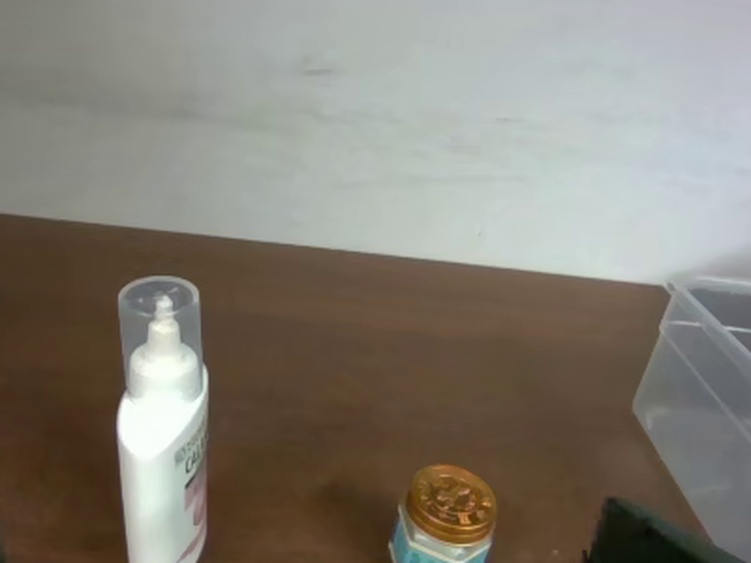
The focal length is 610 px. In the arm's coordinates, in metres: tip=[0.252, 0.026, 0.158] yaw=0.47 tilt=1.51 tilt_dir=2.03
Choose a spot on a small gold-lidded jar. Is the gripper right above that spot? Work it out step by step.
Small gold-lidded jar: at (440, 543)
Where the gripper would land: below the picture
Offset right in the picture ~ 0.073 m
Offset up in the picture ~ 0.114 m
Picture right, in the arm's axes = (cos(yaw), sin(yaw)) = (cos(0.47), sin(0.47)) = (0.892, 0.453)
Picture up, in the arm's axes = (-sin(yaw), cos(yaw)) = (-0.453, 0.892)
Move = offset right * picture right + offset up * picture up = 0.073 * (0.892, 0.453) + 0.114 * (-0.453, 0.892) = (0.013, 0.135) m
New position = tip + move = (0.252, 0.026) + (0.013, 0.135) = (0.265, 0.161) m
Length of the move = sqrt(0.013**2 + 0.135**2) = 0.136 m
Lined up (within 0.02 m)? 0.136 >= 0.02, so no
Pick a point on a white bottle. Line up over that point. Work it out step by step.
White bottle: at (164, 402)
Where the gripper would land: below the picture
Offset right in the picture ~ -0.044 m
Offset up in the picture ~ 0.114 m
Picture right, in the arm's axes = (cos(yaw), sin(yaw)) = (cos(0.47), sin(0.47)) = (0.892, 0.453)
Picture up, in the arm's axes = (-sin(yaw), cos(yaw)) = (-0.453, 0.892)
Move = offset right * picture right + offset up * picture up = -0.044 * (0.892, 0.453) + 0.114 * (-0.453, 0.892) = (-0.091, 0.082) m
New position = tip + move = (0.252, 0.026) + (-0.091, 0.082) = (0.161, 0.108) m
Length of the move = sqrt((-0.091)**2 + 0.082**2) = 0.122 m
Lined up already (within 0.02 m)? 0.122 >= 0.02, so no
